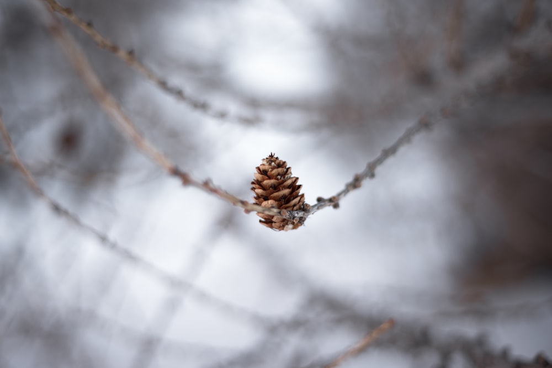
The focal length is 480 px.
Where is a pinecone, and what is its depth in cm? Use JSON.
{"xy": [277, 192], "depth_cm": 19.4}
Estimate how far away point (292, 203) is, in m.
0.194
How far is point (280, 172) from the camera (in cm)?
19.4
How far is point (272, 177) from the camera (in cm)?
19.6
